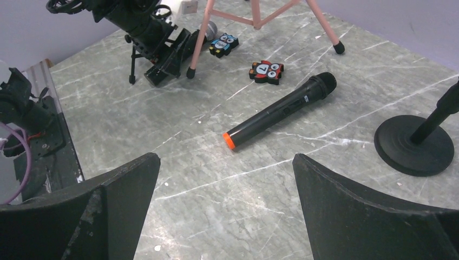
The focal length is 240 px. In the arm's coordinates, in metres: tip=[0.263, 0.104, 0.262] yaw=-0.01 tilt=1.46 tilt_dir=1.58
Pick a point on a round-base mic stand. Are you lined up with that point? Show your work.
Round-base mic stand: at (413, 143)
Where the gripper would land, going straight down: (260, 233)
Offset right in the image ≈ 0.257 m
Offset up in the image ≈ 0.124 m
Image right, in the arm's axes = (cos(yaw), sin(yaw)) = (cos(-0.01), sin(-0.01)) = (1.000, -0.010)
Image up, in the arm's axes = (-sin(yaw), cos(yaw)) = (0.010, 1.000)
Move = offset right × image right + offset up × image up = 0.257 × (1.000, -0.010) + 0.124 × (0.010, 1.000) = (0.258, 0.121) m
Goal = tip + move = (0.263, 0.104) + (0.258, 0.121) = (0.521, 0.225) m
Distance to move = √(0.258² + 0.121²) = 0.285 m
Lined up (within 0.02 m)? 0.285 ≥ 0.02, so no
